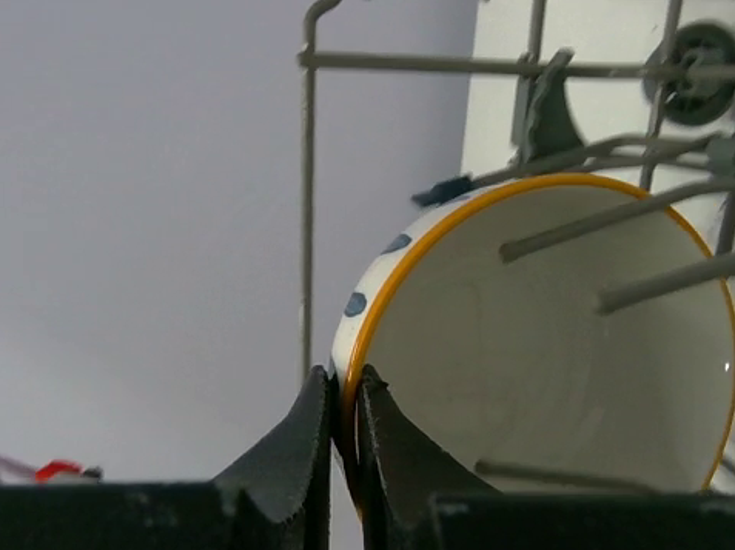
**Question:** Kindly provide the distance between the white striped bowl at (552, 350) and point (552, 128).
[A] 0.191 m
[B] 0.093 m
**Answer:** [B] 0.093 m

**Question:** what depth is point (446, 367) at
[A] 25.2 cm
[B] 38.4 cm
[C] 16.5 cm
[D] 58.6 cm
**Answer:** [C] 16.5 cm

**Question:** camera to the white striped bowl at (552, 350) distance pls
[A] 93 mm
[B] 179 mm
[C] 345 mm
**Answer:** [B] 179 mm

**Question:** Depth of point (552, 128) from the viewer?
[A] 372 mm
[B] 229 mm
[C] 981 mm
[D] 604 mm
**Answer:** [B] 229 mm

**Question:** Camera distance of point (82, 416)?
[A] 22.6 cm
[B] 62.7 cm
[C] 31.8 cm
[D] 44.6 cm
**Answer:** [B] 62.7 cm

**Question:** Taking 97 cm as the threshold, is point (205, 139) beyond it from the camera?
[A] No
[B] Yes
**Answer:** [A] No

